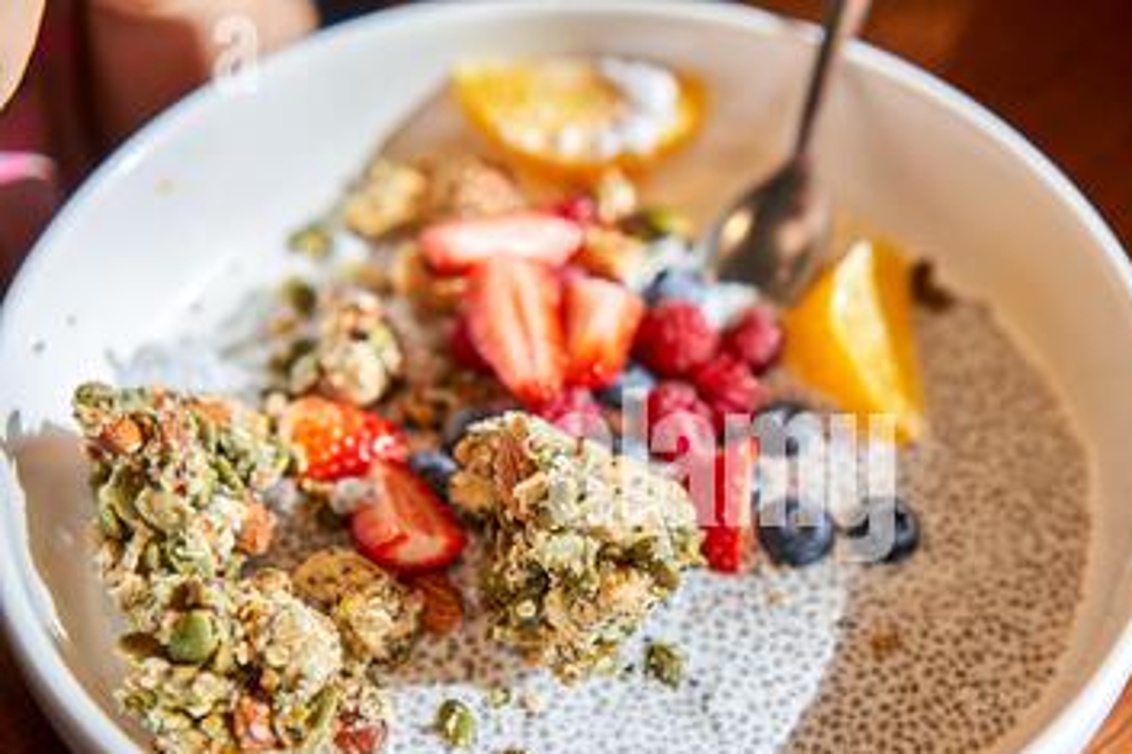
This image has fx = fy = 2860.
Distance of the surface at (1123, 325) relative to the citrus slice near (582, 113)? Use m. 0.121 m
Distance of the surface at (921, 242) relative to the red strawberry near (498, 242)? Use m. 0.087 m
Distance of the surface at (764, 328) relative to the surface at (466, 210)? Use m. 0.065 m
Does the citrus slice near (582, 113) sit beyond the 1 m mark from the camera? no
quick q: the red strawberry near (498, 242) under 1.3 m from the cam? yes
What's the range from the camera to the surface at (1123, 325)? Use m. 0.537 m
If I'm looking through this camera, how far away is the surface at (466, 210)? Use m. 0.567 m
